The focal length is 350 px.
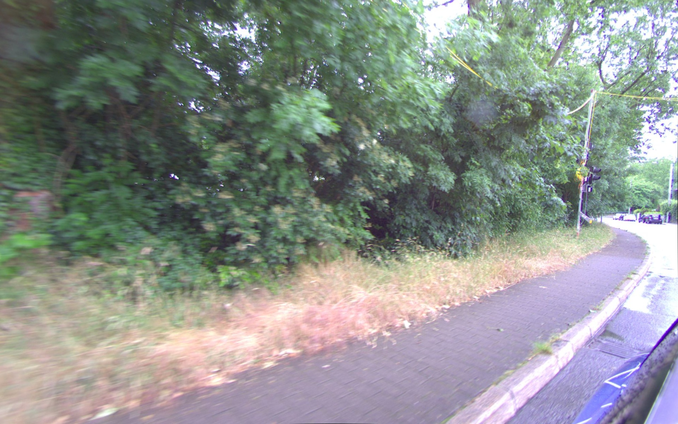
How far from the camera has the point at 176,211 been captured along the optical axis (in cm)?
441

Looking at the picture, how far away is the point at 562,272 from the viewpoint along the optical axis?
7.76 metres

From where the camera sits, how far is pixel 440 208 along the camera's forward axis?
8941mm

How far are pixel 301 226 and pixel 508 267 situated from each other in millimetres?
4327

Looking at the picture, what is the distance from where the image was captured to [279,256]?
5.43m

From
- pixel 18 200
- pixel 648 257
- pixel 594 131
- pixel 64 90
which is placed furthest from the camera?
pixel 594 131

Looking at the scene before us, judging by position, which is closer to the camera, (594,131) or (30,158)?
(30,158)

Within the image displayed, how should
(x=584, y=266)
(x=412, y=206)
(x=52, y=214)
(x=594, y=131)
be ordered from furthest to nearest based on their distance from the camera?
(x=594, y=131), (x=584, y=266), (x=412, y=206), (x=52, y=214)

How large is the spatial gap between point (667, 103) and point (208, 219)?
1008 inches

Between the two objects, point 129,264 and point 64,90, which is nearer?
point 64,90

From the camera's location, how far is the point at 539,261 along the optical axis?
854 cm

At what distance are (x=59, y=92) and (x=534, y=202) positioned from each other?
11.8 m

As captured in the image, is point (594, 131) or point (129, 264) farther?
point (594, 131)

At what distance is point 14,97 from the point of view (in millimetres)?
3385

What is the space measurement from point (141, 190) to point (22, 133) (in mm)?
1142

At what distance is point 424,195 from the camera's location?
799 cm

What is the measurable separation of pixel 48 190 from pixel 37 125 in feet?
2.07

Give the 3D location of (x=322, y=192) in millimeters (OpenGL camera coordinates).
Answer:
(-244, 319, -7338)

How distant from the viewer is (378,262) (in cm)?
748

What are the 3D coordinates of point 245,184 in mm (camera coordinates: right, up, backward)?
(-1066, 274, -4216)

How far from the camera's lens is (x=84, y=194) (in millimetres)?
3652

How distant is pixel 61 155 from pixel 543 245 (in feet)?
34.7

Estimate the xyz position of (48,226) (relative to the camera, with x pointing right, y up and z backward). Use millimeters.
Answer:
(-2930, -181, -3594)
